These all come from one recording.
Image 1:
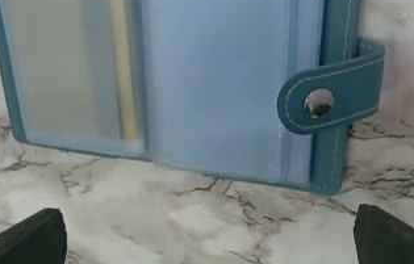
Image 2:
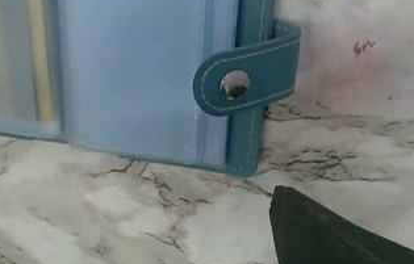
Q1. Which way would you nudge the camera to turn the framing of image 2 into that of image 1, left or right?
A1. left

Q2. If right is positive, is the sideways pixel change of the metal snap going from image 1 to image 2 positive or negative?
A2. negative

